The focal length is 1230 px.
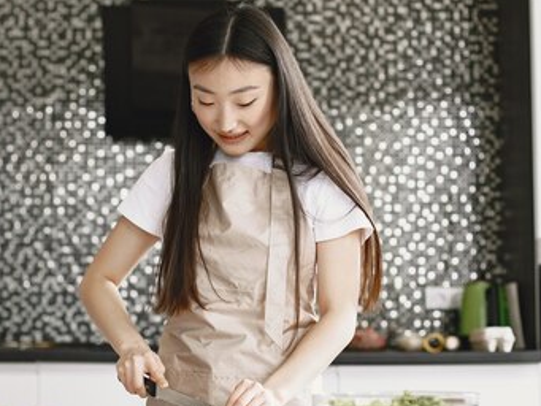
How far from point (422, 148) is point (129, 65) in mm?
1012

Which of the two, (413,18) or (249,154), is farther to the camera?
(413,18)

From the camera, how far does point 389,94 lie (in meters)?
4.11

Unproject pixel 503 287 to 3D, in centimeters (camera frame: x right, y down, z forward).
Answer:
(74, 27, 387)

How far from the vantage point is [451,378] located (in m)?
3.45

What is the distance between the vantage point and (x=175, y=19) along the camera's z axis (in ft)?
12.6

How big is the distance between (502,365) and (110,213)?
138cm

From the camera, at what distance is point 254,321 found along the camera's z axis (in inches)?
81.2

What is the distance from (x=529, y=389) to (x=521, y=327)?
0.30 meters

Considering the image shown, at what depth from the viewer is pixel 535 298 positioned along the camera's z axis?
12.0 feet

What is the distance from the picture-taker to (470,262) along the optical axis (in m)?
4.07

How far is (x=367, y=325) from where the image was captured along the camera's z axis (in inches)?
159

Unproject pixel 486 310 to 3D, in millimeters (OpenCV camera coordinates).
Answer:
(683, 339, 3886)

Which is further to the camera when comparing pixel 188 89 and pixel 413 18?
pixel 413 18

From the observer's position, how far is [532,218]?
145 inches

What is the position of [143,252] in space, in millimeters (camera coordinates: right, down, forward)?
(-229, 90, 2220)

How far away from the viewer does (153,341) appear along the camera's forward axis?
3903 mm

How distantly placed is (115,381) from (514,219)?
54.7 inches

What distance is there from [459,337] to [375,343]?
13.5 inches

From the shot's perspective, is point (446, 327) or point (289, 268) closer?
point (289, 268)

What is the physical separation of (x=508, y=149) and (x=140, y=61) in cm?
122
